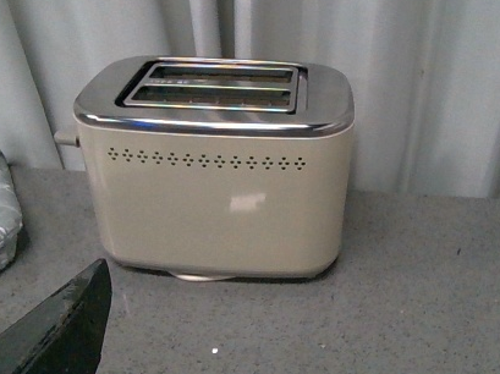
which way to nudge the arm for the toaster @ x=218, y=158, left or right

Left

How much approach distance remains between the fingertips and the toaster @ x=218, y=158? A rough figure will do.

28 cm

